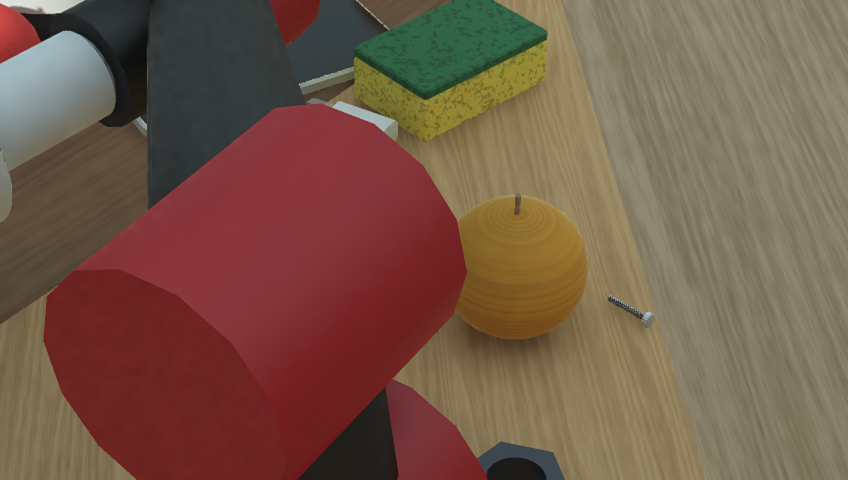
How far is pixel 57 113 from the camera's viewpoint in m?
0.76

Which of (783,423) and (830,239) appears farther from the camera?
(830,239)

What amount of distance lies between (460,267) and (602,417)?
339mm

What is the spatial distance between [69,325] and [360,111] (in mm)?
522

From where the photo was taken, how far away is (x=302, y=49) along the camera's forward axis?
1000mm

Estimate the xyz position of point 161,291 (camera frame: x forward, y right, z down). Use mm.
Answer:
(402, -59, 12)

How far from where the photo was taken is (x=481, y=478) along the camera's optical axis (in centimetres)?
50.2

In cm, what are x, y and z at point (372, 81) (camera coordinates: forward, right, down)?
(95.6, -2.7, -8.4)

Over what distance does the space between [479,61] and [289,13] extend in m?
0.15

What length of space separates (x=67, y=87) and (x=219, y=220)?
0.36 meters

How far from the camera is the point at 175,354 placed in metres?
0.41

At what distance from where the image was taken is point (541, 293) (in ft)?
2.58

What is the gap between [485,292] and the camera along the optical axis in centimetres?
78.8

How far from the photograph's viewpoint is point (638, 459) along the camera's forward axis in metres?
0.77

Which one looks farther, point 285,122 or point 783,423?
point 783,423

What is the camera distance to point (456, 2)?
0.99 meters

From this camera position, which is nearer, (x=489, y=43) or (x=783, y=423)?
(x=489, y=43)
